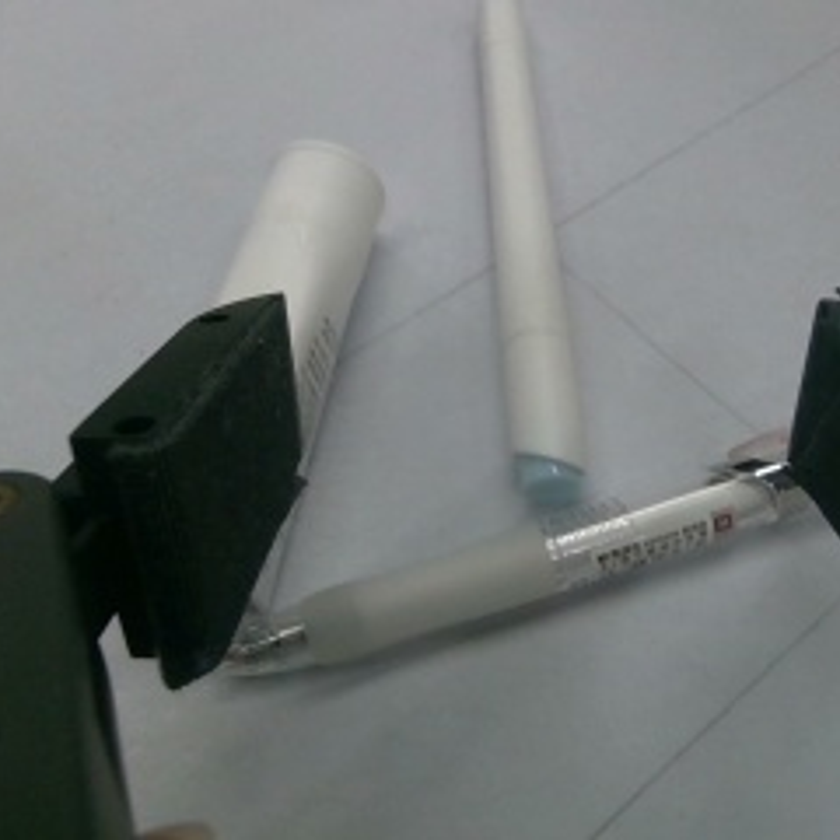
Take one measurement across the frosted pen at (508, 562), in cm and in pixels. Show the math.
Physical size ≈ 1.1 cm
Opposite edges: (501, 538), (522, 604)
Apparent size = sqrt((522 - 501)^2 + (604 - 538)^2) = 69 px
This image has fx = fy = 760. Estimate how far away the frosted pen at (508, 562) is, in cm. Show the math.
Depth = focal length * physical size / apparent size = 760 * 1.1 / 69 = 12.1 cm
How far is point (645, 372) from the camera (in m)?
0.14
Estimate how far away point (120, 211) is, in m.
0.18
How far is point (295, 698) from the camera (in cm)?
11.7
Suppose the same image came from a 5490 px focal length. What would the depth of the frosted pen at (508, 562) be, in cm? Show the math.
Depth = focal length * physical size / apparent size = 5490 * 1.1 / 69 = 87.5 cm
